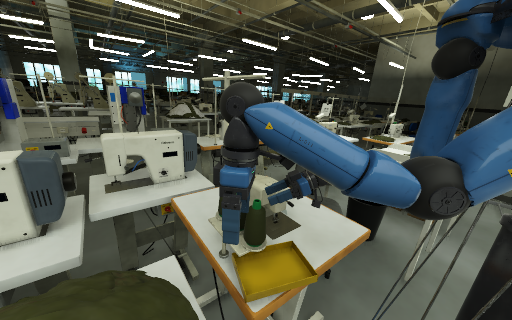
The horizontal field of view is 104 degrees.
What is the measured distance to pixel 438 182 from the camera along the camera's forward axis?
0.27m

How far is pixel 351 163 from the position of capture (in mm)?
296

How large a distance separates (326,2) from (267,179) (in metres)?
9.32

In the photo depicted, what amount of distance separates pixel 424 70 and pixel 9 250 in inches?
507.99

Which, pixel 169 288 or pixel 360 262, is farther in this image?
pixel 360 262

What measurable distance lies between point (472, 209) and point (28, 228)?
4544 millimetres

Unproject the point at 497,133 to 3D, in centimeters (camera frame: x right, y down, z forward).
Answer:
(30.7, -3.4, 25.8)

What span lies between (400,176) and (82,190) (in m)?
3.53

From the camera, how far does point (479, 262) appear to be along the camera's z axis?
1.90m

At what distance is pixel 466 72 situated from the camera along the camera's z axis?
0.56 metres

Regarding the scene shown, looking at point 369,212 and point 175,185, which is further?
point 369,212

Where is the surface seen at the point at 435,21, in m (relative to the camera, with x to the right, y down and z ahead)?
(7.094, -5.474, 8.013)

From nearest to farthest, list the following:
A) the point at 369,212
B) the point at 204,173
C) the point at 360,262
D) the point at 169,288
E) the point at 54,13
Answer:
the point at 169,288 < the point at 360,262 < the point at 369,212 < the point at 204,173 < the point at 54,13

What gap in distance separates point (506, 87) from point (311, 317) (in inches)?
451.88

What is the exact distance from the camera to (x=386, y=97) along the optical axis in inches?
418.27

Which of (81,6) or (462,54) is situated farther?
(81,6)

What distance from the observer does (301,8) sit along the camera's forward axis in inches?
301.32

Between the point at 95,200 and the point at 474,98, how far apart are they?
12.28 meters

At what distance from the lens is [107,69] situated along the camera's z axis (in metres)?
17.70

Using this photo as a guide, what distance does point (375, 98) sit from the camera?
11046 millimetres

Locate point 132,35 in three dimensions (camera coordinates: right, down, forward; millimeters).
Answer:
(-8612, -8682, 14138)

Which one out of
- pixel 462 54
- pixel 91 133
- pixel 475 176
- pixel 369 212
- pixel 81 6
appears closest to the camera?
pixel 475 176

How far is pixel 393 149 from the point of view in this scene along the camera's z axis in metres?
3.14
